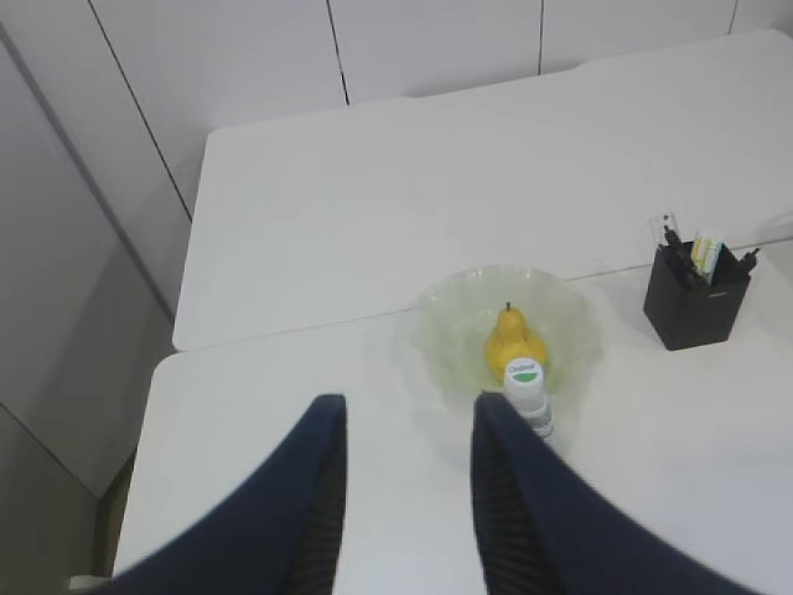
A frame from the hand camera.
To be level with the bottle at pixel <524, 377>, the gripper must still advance 13.6 inches.
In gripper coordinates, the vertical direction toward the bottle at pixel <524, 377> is down.
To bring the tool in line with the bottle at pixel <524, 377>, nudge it right.
